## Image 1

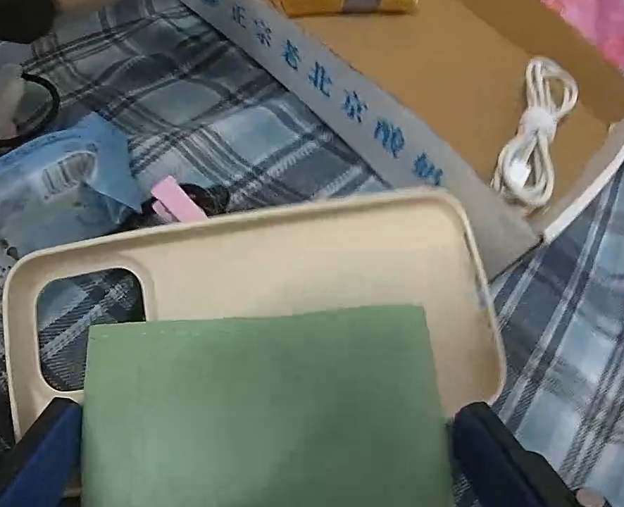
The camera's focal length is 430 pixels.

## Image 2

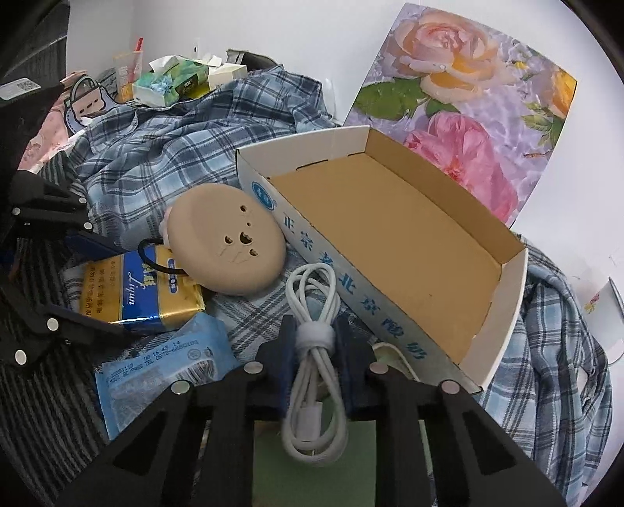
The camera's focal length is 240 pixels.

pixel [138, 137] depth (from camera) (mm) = 238
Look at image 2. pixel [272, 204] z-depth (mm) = 169
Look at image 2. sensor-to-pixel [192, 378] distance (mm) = 80
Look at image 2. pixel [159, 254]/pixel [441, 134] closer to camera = pixel [159, 254]
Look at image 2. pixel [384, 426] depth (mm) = 55
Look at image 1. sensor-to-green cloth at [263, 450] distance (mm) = 94
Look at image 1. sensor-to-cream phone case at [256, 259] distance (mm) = 123
